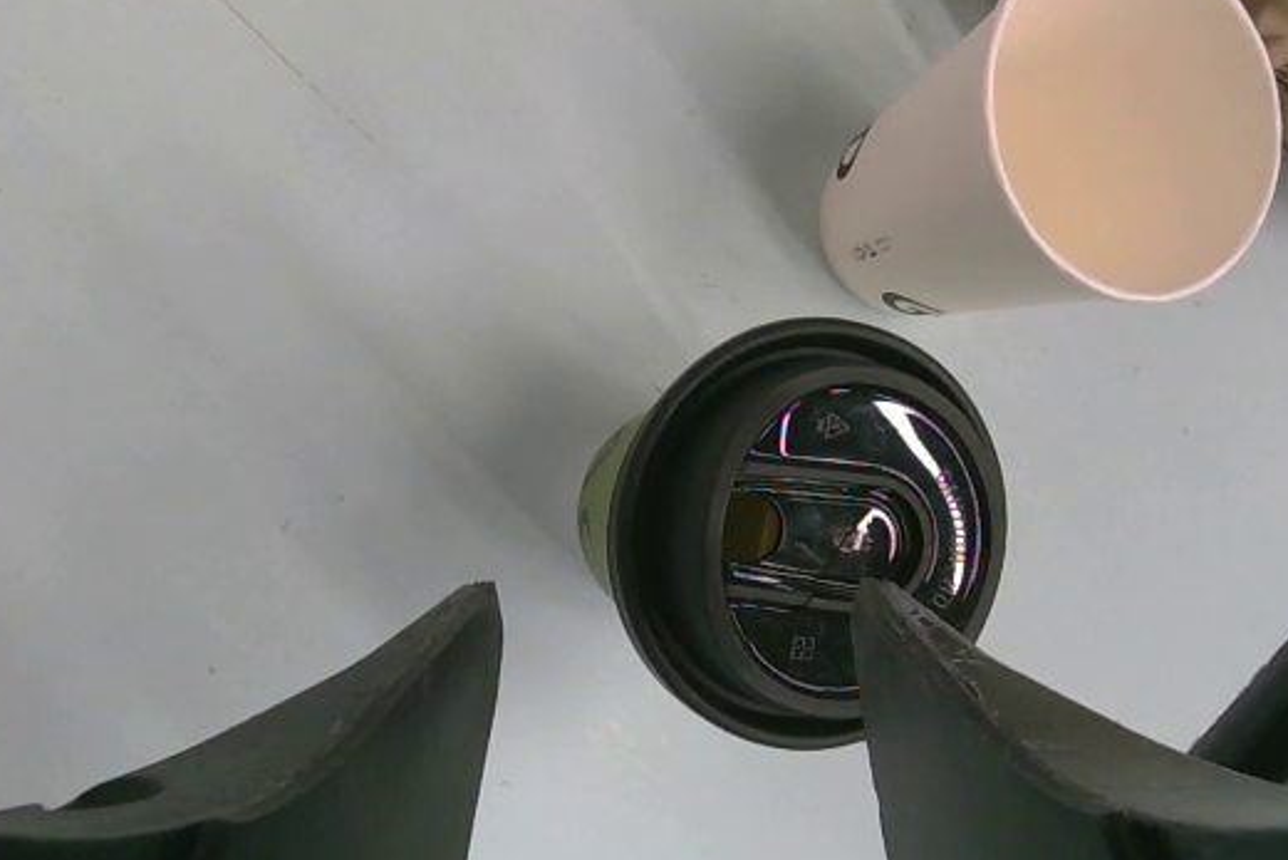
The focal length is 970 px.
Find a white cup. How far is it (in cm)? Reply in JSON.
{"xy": [1086, 152], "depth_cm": 27.7}
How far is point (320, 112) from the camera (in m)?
0.27
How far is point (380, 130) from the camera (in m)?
0.28
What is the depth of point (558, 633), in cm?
29.4
